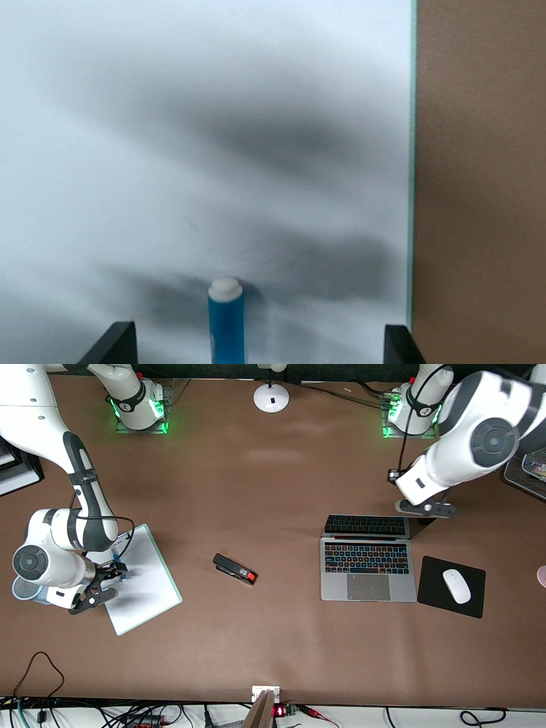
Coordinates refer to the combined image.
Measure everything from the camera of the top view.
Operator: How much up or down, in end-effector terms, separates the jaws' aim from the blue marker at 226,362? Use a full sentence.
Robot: From the hand camera's perspective, the blue marker at 226,362 is offset from the gripper centerline by 2.6 cm down.
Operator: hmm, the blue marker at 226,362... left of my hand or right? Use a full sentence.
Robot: From the hand's current position, the blue marker at 226,362 is to the left.
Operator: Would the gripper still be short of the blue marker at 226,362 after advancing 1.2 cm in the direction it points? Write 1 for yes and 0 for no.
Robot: 1
